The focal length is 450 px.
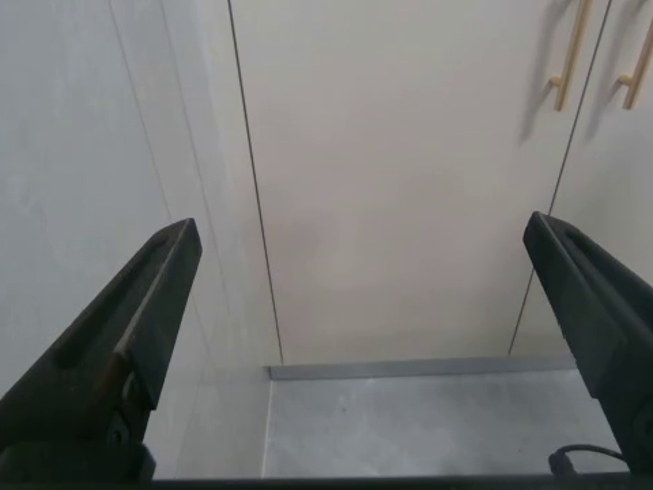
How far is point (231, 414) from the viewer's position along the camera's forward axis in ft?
1.789

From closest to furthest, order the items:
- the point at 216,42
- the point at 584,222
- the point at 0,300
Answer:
the point at 0,300, the point at 216,42, the point at 584,222

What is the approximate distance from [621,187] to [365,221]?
1.172 ft

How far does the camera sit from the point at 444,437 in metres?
0.777

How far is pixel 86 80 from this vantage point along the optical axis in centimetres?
24.2

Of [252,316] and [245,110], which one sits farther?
[252,316]

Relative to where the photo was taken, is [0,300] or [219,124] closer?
[0,300]

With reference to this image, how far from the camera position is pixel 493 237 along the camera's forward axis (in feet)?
2.067

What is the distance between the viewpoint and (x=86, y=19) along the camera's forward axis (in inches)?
9.59

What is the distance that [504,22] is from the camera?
46.2 cm

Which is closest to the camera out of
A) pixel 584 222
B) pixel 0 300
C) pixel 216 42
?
pixel 0 300

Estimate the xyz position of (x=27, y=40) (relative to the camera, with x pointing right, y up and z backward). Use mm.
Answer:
(-131, 90, -195)

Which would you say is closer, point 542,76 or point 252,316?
point 542,76

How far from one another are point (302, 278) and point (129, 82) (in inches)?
16.38

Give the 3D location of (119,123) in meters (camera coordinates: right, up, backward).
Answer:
(-0.129, 0.076, -0.276)

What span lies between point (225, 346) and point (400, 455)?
1.359 ft

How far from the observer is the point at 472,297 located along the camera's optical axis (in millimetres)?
702

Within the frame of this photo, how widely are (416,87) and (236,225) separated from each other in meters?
0.287

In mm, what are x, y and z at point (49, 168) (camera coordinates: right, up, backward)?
(-131, 36, -210)

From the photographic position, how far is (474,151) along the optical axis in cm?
55.0

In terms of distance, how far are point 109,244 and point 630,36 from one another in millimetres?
559

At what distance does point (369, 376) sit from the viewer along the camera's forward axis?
875mm

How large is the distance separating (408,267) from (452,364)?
1.016 ft
